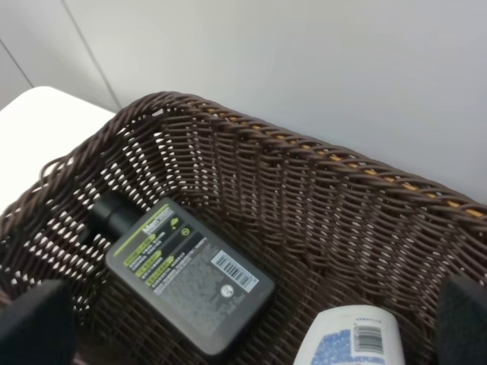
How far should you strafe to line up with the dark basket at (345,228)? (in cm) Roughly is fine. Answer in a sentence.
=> The side-to-side move that centers the gripper on the dark basket at (345,228) is 6 cm right.
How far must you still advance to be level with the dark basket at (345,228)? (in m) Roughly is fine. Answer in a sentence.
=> Moving straight along its axis, the tool tip reaches the level of the dark basket at (345,228) after 0.17 m.
